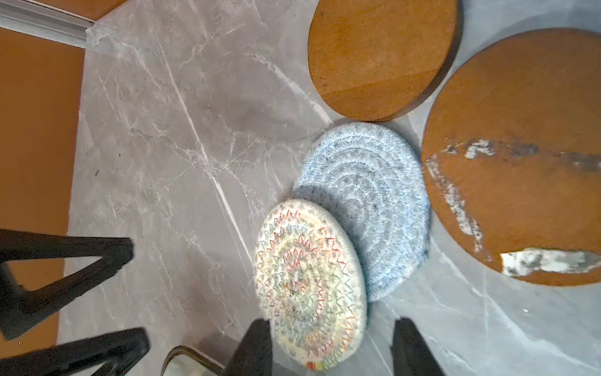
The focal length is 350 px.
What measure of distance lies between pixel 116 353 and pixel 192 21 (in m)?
0.316

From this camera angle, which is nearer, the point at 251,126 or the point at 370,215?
the point at 370,215

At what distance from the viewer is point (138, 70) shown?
469 mm

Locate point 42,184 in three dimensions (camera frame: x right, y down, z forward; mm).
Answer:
(-420, -11, 630)

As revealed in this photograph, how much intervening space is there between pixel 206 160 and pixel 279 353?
0.174 meters

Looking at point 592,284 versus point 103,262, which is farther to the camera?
point 103,262

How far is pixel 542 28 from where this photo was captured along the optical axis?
0.152 meters

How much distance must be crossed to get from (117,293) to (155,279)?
9.9 cm

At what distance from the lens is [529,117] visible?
14.9 centimetres

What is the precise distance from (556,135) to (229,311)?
277 millimetres

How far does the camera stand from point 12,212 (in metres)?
0.608

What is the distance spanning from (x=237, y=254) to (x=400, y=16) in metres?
0.222

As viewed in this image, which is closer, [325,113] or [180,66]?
[325,113]

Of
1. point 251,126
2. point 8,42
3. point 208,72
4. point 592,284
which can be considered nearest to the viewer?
point 592,284

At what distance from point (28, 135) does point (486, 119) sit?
0.704 m

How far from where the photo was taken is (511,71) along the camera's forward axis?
0.503ft

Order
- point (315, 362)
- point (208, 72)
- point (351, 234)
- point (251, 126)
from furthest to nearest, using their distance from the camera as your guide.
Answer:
point (208, 72)
point (251, 126)
point (315, 362)
point (351, 234)

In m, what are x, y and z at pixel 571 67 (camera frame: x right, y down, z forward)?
(0.120, -0.050, 0.137)

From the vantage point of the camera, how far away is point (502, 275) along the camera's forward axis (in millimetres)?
171

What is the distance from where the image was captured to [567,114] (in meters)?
0.139

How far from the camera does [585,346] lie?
5.85 inches

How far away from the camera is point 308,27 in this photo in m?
0.261

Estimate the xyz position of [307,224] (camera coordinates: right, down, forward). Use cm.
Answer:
(0.6, 2.1, 24.0)
